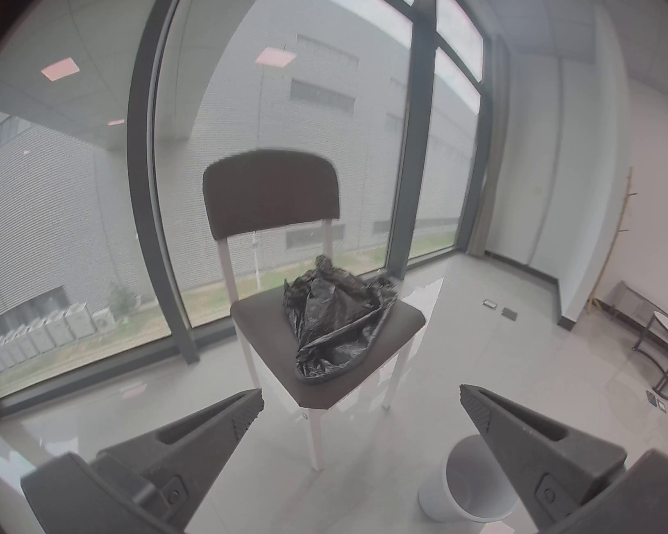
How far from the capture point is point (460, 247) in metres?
2.52

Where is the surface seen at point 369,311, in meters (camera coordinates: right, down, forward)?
(0.075, 0.095, 0.447)

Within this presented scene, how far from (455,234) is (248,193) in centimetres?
262.9

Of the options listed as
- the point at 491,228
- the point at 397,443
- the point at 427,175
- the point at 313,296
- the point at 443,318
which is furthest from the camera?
the point at 491,228

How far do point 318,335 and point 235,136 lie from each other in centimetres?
86.3

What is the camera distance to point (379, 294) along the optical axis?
0.49m

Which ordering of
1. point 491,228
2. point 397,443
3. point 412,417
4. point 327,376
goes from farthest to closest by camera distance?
point 491,228 → point 412,417 → point 397,443 → point 327,376

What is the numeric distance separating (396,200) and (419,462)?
1527 millimetres

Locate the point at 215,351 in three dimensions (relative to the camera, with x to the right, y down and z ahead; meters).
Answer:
(-0.561, 0.379, 0.878)

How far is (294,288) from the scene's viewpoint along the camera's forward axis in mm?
511

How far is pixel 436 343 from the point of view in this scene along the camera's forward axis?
99.2 cm

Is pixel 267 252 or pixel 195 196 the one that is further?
pixel 267 252

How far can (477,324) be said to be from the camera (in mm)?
1142

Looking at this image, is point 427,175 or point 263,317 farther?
point 427,175

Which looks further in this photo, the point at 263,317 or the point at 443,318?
the point at 443,318

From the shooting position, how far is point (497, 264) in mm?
2241

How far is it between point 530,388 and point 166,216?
177.8 centimetres

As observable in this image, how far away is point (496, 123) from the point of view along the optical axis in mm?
1765

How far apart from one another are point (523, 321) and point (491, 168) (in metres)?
1.86

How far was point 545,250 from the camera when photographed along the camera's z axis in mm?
1869

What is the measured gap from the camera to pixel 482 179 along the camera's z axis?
6.948 ft

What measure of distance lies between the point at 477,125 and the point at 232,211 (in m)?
2.89

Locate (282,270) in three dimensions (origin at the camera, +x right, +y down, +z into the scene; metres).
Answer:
(-0.279, 0.019, 1.144)
